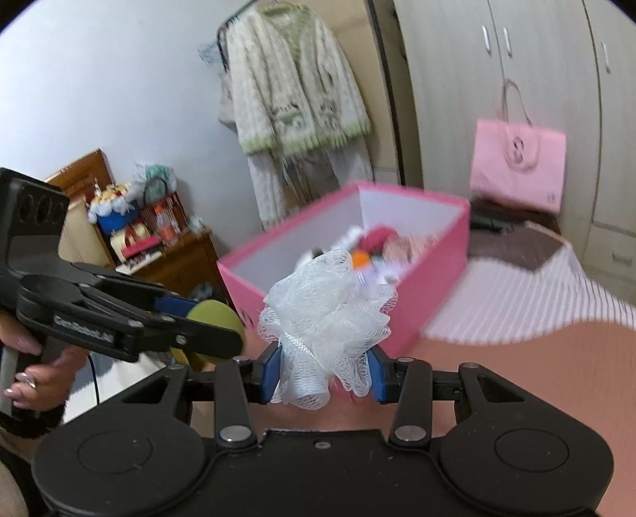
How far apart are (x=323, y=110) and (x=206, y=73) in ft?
2.44

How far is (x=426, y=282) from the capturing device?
0.999 ft

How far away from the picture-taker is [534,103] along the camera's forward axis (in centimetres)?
63.7

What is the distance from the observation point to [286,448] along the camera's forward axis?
5.0 cm

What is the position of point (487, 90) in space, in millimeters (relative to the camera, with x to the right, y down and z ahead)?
(550, -635, 722)

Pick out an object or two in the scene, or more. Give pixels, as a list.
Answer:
- white mesh pouf (330,314)

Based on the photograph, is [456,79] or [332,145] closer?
[456,79]

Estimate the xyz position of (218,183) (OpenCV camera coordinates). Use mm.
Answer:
(-573, -543, 1512)

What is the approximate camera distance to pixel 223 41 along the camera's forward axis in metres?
1.01

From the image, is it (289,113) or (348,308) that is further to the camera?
(289,113)

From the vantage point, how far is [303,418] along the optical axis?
11.04 inches

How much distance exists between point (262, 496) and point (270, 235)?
0.37 metres

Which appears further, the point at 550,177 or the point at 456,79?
the point at 456,79

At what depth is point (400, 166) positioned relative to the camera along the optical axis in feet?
2.96

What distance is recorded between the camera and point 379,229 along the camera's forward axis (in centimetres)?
45.9

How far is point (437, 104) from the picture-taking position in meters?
0.87

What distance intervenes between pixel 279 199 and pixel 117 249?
0.77 meters

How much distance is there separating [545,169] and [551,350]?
69.5 cm
